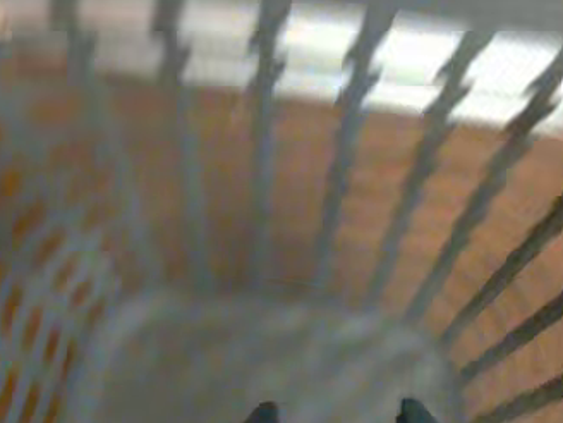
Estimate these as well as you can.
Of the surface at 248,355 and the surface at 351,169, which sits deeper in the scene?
surface at 248,355

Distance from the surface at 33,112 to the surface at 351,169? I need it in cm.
13.0

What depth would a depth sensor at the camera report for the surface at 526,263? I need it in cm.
25.5

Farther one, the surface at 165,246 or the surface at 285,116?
surface at 165,246

